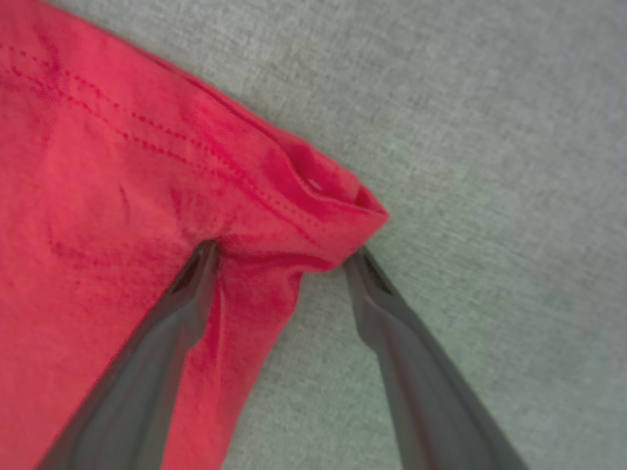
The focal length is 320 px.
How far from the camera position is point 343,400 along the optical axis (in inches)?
4.15

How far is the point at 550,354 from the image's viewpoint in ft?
0.359

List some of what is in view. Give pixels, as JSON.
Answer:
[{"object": "red cloth", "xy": [21, 163]}]

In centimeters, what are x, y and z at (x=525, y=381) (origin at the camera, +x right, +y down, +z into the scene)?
(7.0, 4.8, 11.1)

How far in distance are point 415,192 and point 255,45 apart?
0.055m

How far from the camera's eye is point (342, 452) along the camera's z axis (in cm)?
11.0

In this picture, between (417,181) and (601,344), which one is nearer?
(417,181)

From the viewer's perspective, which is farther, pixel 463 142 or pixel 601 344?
pixel 601 344

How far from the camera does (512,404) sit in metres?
0.114

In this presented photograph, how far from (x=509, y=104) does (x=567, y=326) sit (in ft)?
0.237

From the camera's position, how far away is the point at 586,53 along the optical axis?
8.5 cm

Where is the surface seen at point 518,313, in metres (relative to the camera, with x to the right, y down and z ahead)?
(0.062, 0.024, 0.104)

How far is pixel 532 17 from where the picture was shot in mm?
79

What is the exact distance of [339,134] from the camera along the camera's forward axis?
8.2cm

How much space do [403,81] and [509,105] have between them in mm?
28

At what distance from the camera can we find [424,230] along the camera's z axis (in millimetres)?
93
